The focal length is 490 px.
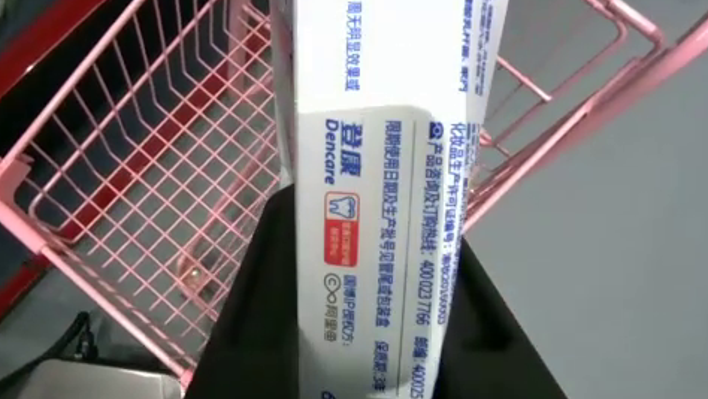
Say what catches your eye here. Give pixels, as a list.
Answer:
- box [380, 129]

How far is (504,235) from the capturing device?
1206mm

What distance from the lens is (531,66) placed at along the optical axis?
131.5cm

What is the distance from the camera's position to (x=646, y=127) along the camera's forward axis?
129.4cm

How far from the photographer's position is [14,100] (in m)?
0.68

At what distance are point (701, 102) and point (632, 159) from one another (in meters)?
0.24

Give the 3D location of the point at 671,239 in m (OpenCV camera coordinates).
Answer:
(0.767, 0.100, 1.259)

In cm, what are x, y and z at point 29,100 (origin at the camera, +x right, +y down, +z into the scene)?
(-49.9, -15.2, 70.6)

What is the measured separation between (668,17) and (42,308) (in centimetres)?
172.2

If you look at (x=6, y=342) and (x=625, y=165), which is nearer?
(x=6, y=342)

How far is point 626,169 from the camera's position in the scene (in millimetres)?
1271

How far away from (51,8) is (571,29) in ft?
4.00

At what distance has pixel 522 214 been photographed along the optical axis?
1220mm

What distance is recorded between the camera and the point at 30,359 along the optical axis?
1.00 meters

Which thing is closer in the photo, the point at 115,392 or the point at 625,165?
the point at 115,392

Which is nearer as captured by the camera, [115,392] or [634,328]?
[115,392]

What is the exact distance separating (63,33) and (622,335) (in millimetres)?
1306

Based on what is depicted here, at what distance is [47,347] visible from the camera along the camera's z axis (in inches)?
39.70
